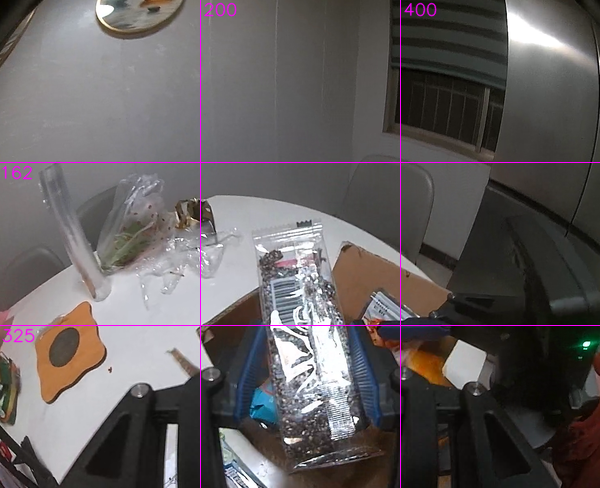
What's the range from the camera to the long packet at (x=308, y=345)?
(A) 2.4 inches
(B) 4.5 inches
(B)
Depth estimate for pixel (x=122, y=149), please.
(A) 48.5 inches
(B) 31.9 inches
(B)
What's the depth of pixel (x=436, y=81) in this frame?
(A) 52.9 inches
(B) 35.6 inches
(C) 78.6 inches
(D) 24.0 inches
(A)
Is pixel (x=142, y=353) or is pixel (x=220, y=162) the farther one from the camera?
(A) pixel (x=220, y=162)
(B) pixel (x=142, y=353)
(A)
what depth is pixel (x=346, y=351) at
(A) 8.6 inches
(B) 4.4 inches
(B)
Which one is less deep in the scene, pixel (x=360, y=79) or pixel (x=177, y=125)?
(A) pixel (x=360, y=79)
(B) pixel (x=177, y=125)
(B)
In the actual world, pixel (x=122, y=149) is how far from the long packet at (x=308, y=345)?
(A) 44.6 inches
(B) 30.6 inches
(A)
